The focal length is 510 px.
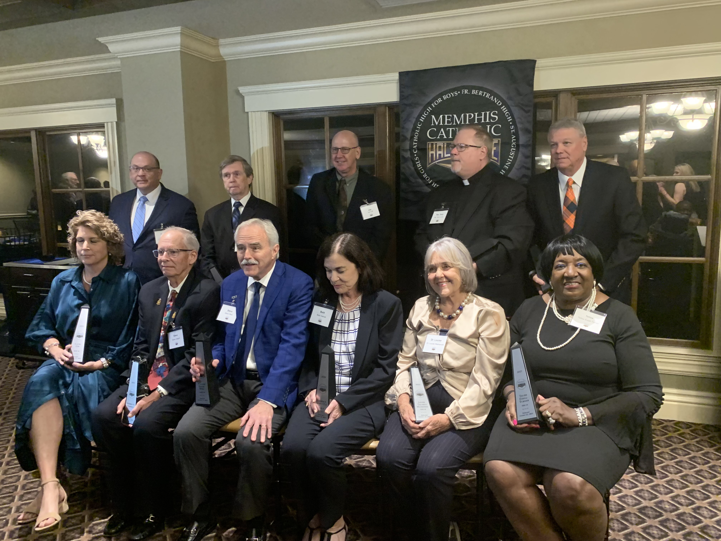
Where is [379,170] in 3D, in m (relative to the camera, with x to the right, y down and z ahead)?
(0.13, -0.72, 3.64)

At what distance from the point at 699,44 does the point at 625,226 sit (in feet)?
3.98

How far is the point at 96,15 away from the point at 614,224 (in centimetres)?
353

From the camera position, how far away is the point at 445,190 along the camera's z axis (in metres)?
2.83

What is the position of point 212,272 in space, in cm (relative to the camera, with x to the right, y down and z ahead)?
(-88, 1, 300)

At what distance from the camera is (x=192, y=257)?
245 centimetres

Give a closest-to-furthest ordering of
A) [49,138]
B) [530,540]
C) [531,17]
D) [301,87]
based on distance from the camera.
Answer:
1. [530,540]
2. [531,17]
3. [301,87]
4. [49,138]

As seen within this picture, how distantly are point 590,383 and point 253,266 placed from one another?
4.79 ft

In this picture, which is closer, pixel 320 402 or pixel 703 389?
pixel 320 402

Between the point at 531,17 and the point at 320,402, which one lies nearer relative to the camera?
the point at 320,402

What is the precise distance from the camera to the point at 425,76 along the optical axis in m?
3.35

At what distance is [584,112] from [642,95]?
0.33 meters

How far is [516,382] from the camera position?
6.07ft

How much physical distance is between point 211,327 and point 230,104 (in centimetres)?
222

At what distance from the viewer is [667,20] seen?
290cm

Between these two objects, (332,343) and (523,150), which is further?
(523,150)

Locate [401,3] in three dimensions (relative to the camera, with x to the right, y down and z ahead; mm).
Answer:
(246, -1622, 3074)

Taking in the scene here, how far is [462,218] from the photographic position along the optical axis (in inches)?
106

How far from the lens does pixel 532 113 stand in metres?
3.16

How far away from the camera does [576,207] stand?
2688 mm

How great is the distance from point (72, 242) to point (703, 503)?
129 inches

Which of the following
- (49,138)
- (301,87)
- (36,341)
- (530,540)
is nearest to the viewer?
(530,540)

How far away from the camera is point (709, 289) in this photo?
3.07 m
